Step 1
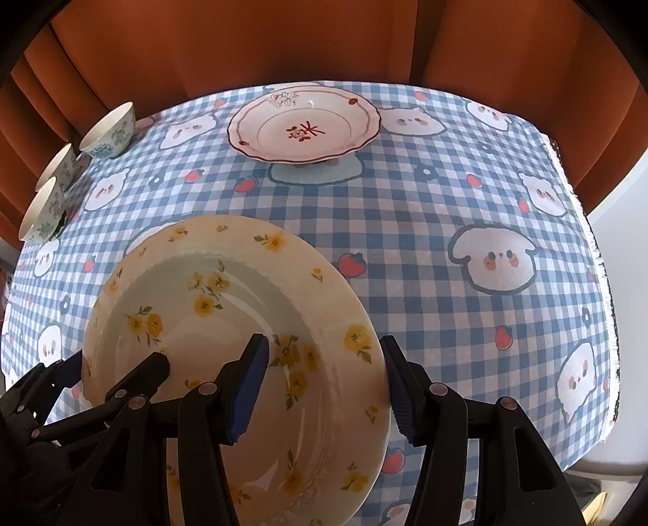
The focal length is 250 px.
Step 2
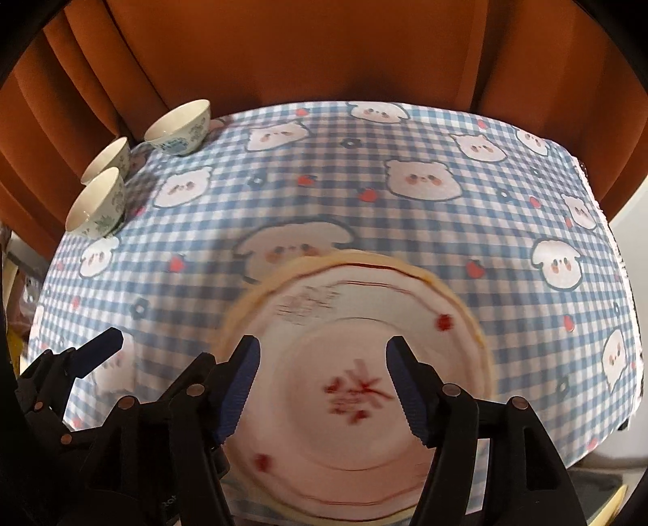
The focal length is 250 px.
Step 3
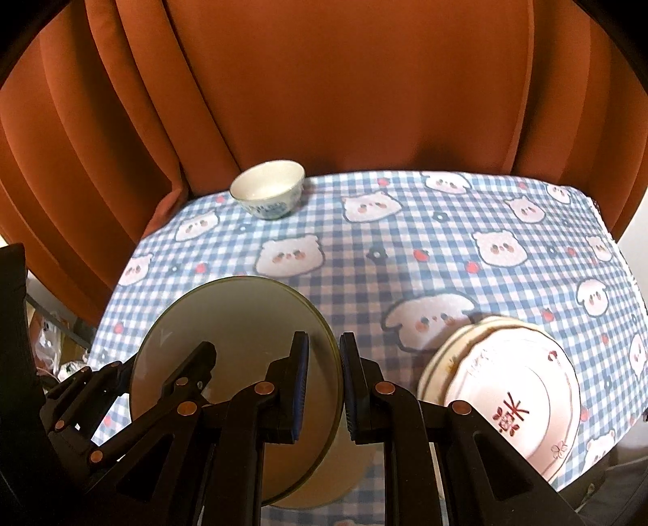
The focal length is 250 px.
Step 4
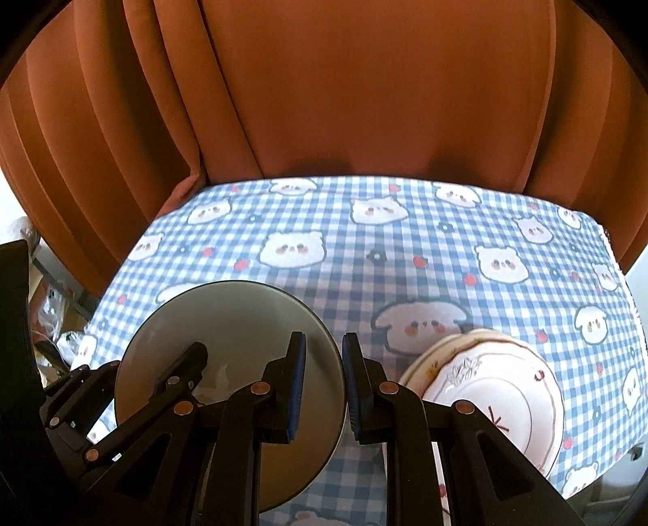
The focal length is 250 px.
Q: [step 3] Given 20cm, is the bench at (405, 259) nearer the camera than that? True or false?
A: False
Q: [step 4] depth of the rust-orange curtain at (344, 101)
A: It's roughly 35.3cm from the lens.
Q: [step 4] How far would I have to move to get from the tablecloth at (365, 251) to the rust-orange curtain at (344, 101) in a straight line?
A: Around 26.7cm.
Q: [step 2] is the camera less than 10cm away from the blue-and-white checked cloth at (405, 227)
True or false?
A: False
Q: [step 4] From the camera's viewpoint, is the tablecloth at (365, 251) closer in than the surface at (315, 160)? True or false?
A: True
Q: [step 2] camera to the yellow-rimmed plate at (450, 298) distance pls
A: I'd estimate 15.7cm.
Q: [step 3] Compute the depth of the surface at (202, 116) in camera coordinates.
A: I'd say 33.7cm.
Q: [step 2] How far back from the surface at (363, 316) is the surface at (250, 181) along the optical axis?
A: Approximately 11.9cm.
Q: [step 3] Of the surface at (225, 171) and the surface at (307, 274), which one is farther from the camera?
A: That's the surface at (225, 171).
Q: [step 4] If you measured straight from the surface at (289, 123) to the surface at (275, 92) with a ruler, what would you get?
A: Roughly 7.1cm in a straight line.
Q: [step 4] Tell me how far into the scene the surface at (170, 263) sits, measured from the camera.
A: I'd say 38.5cm.
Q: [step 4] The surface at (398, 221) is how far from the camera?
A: I'd estimate 39.3cm.
